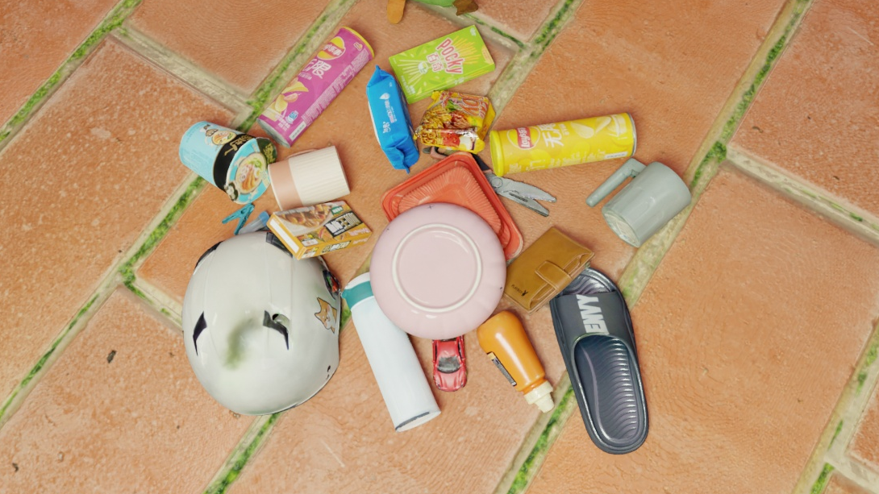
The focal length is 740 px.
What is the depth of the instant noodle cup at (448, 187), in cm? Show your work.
Opposite edges: (445, 157), (509, 259)
Real size across the view: about 17.8 cm
Size in the image = sqrt((509 - 445)^2 + (259 - 157)^2) = 120 px
Depth = focal length * real size / size in the image = 740 * 17.8 / 120 = 109.8 cm
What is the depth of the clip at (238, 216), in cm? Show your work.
Opposite edges: (222, 222), (254, 205)
Real size across the view: about 5.7 cm
Size in the image = sqrt((254 - 222)^2 + (222 - 205)^2) = 36 px
Depth = focal length * real size / size in the image = 740 * 5.7 / 36 = 117.2 cm
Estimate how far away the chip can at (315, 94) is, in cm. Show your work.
Opposite edges: (362, 36), (270, 136)
Real size across the view: about 22.0 cm
Size in the image = sqrt((362 - 270)^2 + (136 - 36)^2) = 136 px
Depth = focal length * real size / size in the image = 740 * 22.0 / 136 = 119.7 cm
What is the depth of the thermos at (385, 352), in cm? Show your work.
Opposite edges: (360, 275), (420, 425)
Real size across the view: about 22.8 cm
Size in the image = sqrt((420 - 360)^2 + (425 - 275)^2) = 162 px
Depth = focal length * real size / size in the image = 740 * 22.8 / 162 = 104.1 cm
